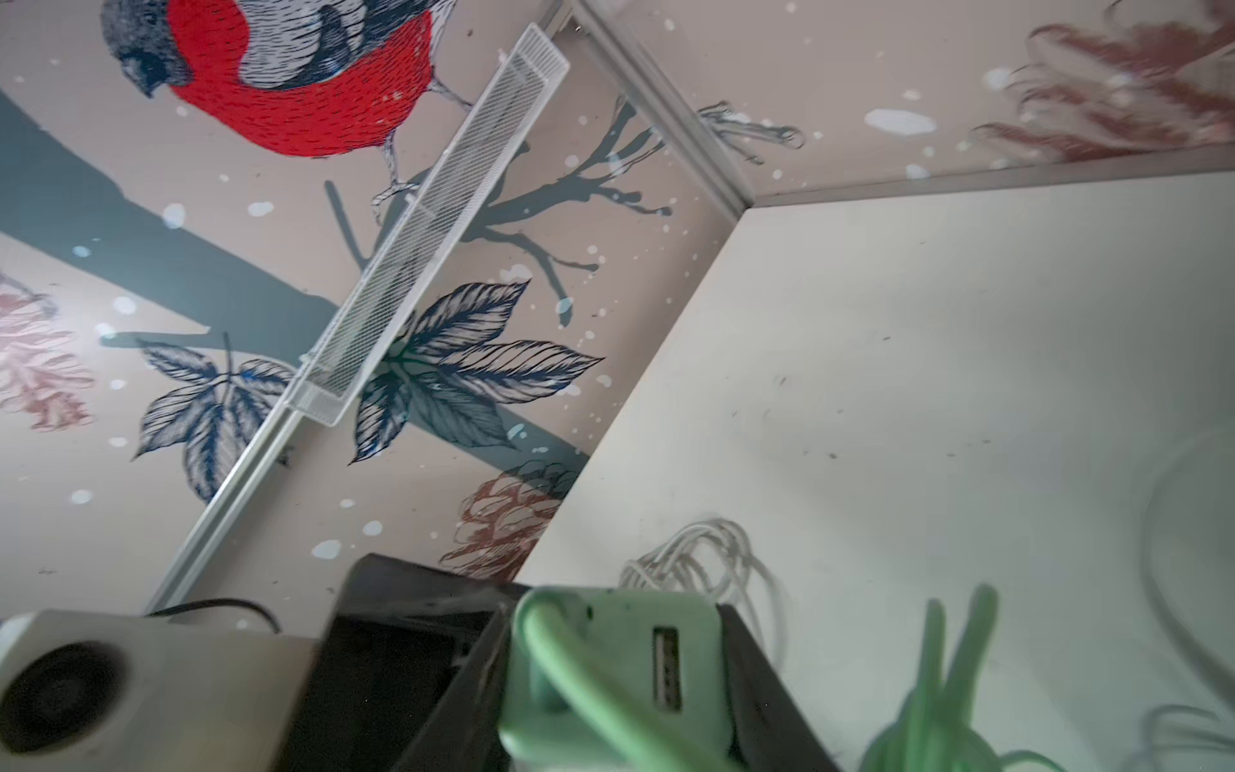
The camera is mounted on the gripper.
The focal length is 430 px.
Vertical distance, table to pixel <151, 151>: 57.8 cm
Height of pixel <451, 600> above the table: 28.5 cm
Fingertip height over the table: 27.5 cm
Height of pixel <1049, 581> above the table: 0.0 cm
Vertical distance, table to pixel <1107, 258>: 0.0 cm
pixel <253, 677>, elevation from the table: 31.6 cm
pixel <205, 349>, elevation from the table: 46.0 cm
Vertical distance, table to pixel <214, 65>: 57.3 cm
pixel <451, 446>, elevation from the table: 16.5 cm
